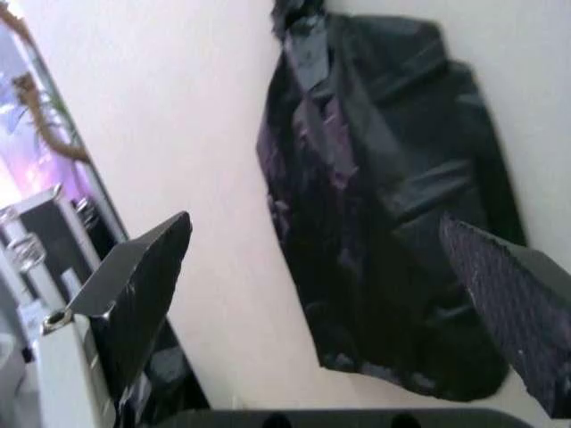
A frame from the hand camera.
The spot at pixel x=283, y=322 is how far from the camera? -> 565 millimeters
In this picture, how far from the camera is the spot at pixel x=282, y=31? -> 346 millimeters
Tell which is farther away: the spot at pixel x=285, y=317 or the spot at pixel x=497, y=382. -> the spot at pixel x=285, y=317
In terms of distance to the camera, which is greater: the spot at pixel x=318, y=134 or the spot at pixel x=115, y=23? -> the spot at pixel x=115, y=23
